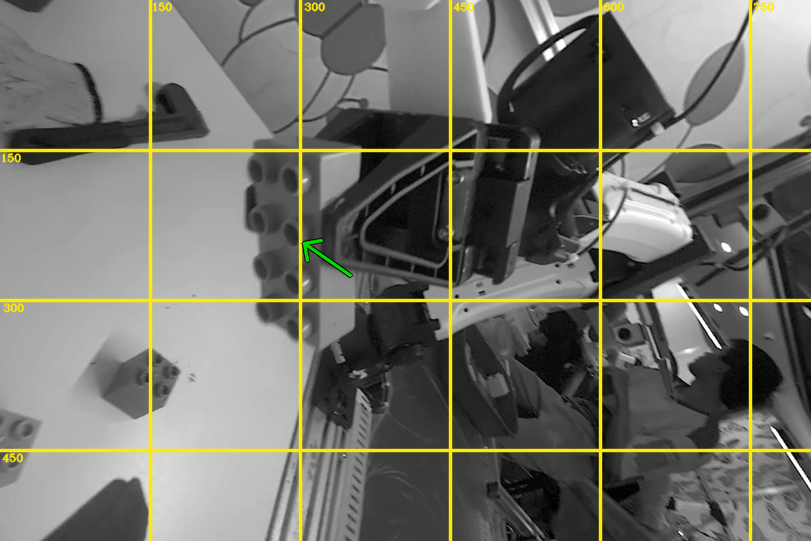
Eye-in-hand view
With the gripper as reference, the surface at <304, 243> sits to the left.
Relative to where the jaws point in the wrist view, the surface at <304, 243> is three centimetres up.
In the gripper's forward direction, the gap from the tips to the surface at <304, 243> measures seven centimetres.
